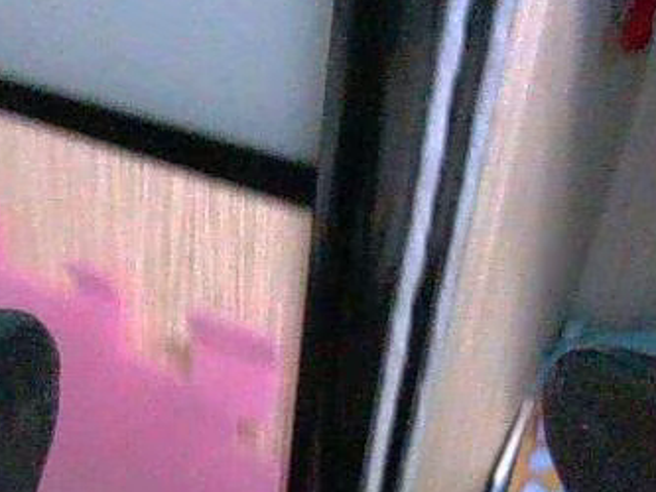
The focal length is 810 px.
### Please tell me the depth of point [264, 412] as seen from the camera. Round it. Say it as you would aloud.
Thirty-eight centimetres.

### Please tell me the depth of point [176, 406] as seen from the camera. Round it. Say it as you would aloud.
Forty-one centimetres.

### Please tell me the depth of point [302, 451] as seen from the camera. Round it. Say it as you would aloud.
Thirty-seven centimetres.

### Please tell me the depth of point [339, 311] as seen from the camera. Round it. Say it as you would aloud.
Thirty-three centimetres.

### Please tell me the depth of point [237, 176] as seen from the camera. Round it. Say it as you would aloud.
Thirty-four centimetres.

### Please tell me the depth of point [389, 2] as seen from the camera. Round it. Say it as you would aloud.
Twenty-eight centimetres.

